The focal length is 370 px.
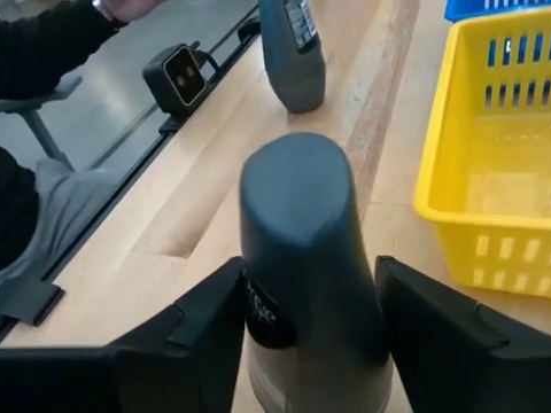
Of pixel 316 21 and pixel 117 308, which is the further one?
pixel 316 21

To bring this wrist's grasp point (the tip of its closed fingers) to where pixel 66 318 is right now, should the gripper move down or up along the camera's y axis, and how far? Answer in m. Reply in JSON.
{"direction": "down", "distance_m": 0.040}

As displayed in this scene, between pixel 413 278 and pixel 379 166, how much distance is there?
0.424ft

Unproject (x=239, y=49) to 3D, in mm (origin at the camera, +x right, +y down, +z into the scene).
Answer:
(-37, -161, 382)

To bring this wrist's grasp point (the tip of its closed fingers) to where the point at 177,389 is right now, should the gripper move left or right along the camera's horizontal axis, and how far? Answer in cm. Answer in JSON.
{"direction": "left", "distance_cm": 2.4}

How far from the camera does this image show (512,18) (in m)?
0.194

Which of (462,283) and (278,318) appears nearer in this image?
(278,318)

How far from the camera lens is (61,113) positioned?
7.675ft

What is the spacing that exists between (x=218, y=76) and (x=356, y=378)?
1.055ft

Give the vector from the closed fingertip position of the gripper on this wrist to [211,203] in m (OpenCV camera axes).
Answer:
(-0.049, -0.021, 0.116)

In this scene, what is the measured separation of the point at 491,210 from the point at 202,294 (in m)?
0.149

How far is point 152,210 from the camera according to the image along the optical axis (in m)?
0.235

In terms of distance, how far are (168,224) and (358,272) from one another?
6.61 inches

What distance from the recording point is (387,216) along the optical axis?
0.184m

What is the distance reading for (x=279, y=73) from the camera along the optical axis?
0.265m

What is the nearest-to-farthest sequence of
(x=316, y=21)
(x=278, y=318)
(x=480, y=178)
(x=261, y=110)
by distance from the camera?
1. (x=278, y=318)
2. (x=480, y=178)
3. (x=261, y=110)
4. (x=316, y=21)

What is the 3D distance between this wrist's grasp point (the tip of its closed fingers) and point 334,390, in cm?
3.3

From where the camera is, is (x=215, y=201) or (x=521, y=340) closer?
(x=521, y=340)

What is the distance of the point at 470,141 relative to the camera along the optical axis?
0.205 m

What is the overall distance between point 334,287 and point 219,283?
0.027m

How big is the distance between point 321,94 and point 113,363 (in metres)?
0.264

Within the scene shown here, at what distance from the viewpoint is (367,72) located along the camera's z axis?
28.1cm

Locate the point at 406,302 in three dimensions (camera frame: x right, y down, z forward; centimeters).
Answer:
(3.0, 2.2, 8.4)

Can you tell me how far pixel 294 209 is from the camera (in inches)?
2.75

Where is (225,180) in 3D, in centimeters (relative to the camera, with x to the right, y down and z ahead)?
(-3.2, -1.6, 23.7)

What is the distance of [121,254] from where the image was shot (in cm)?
21.5

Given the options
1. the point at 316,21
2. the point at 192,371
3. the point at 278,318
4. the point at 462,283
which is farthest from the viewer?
the point at 316,21
